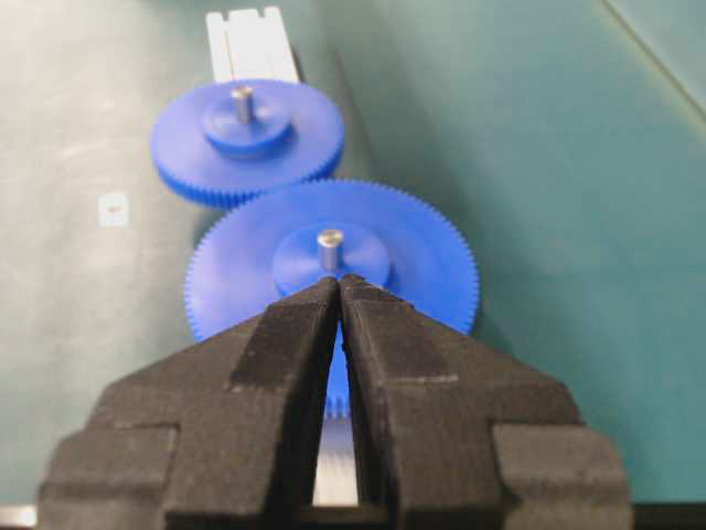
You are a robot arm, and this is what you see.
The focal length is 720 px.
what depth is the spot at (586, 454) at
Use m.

0.074

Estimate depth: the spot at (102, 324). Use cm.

41.6

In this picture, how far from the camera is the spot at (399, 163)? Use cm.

50.5

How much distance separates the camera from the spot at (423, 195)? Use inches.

19.0

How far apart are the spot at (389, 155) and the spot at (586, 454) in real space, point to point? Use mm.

450

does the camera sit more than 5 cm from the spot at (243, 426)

yes

